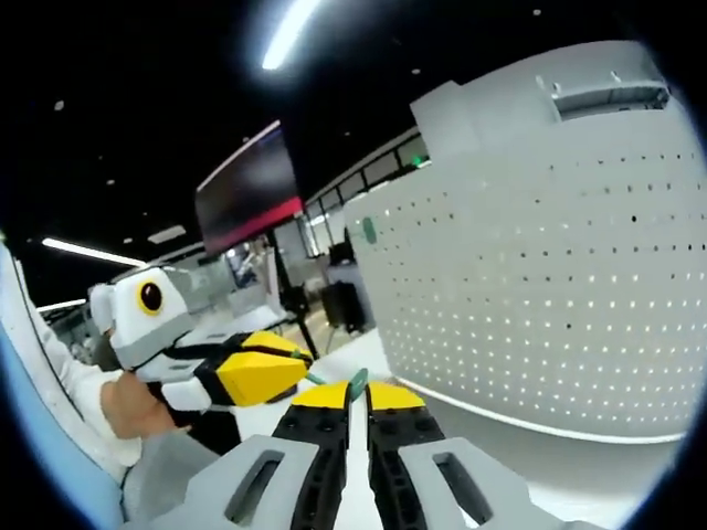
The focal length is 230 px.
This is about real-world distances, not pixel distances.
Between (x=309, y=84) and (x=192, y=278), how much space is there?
4.941 metres

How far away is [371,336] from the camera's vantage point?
71.6cm

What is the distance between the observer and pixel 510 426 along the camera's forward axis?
9.21 inches

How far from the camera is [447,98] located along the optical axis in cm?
205.1

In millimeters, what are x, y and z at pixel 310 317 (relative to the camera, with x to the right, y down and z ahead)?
(-797, 752, 3869)

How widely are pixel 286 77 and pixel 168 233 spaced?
468.7cm

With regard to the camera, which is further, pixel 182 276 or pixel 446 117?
pixel 182 276

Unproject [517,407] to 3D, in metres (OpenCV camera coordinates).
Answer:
(0.224, 0.189, 0.231)

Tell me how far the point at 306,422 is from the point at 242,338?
9.5 centimetres

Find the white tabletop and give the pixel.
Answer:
(530, 453)

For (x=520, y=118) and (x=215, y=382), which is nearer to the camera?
(x=215, y=382)

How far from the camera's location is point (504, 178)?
0.590 feet

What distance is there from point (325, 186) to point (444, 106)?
138.22 inches

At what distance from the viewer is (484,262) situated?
0.231 m

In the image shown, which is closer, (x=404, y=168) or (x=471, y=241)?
(x=471, y=241)

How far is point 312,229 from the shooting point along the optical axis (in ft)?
18.048

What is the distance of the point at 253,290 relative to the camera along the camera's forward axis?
3.926m

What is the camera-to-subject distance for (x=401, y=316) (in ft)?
1.255
